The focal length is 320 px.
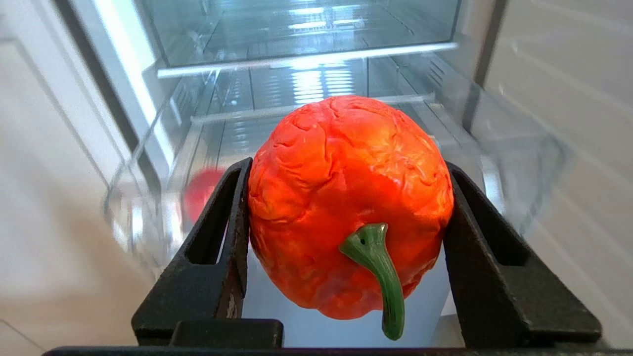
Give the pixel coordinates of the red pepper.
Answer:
[346, 208]

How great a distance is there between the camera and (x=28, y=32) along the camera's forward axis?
0.44 meters

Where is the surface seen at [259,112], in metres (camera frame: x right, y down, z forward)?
(-0.111, -0.121, 0.595)

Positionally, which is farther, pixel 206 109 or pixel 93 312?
pixel 93 312

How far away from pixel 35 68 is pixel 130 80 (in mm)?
133

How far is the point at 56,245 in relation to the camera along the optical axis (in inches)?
26.87

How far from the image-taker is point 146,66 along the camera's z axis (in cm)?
47.8

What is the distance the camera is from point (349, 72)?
601 millimetres

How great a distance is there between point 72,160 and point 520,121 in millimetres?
709

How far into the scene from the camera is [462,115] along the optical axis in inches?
20.95

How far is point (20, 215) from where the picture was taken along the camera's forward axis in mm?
622

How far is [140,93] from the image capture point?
19.63 inches

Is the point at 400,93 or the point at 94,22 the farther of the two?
the point at 400,93

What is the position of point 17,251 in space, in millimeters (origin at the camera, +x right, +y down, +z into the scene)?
(-644, 156, 676)

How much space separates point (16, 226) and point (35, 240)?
0.04 metres

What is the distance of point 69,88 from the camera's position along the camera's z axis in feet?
1.62

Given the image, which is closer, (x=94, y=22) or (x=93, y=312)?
(x=94, y=22)

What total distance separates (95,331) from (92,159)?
23.98 inches
